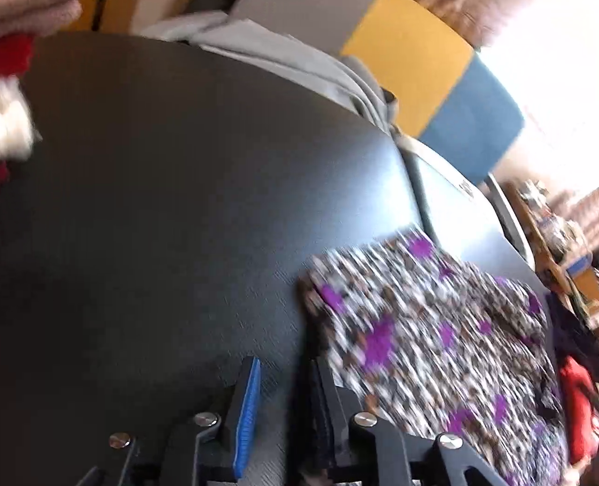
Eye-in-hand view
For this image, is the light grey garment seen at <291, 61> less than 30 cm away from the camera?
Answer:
Nope
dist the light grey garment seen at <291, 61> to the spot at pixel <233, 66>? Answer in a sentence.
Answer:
Going straight from the light grey garment seen at <291, 61> to the spot at pixel <233, 66> covers 306 mm.
